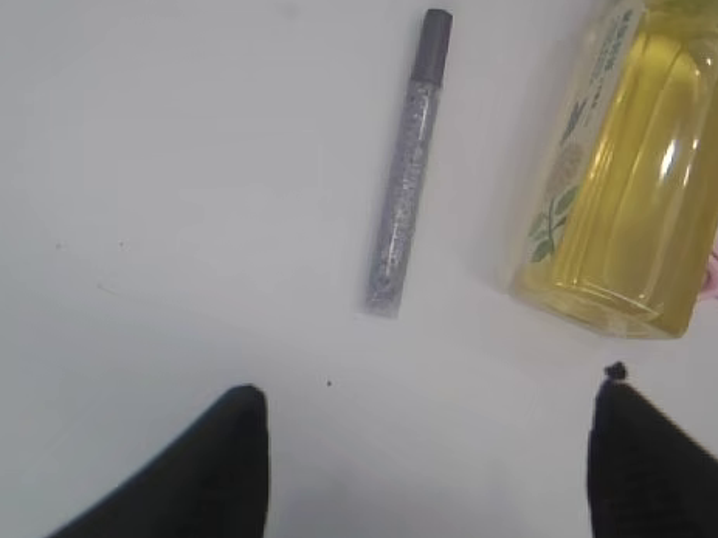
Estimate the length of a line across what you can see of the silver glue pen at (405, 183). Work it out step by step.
True span ~ 12.7 cm
Edges: (379, 313), (440, 11)
Apparent span = sqrt((440 - 379)**2 + (313 - 11)**2) = 308 px
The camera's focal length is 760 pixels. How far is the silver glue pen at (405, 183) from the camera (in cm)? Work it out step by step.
Distance from the camera = focal length * true span / apparent span = 760 * 12.7 / 308 = 31.3 cm
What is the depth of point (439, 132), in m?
0.322
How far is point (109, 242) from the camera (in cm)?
28.6
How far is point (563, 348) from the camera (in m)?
0.322
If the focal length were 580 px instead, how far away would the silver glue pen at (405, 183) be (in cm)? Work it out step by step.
Distance from the camera = focal length * true span / apparent span = 580 * 12.7 / 308 = 23.9 cm
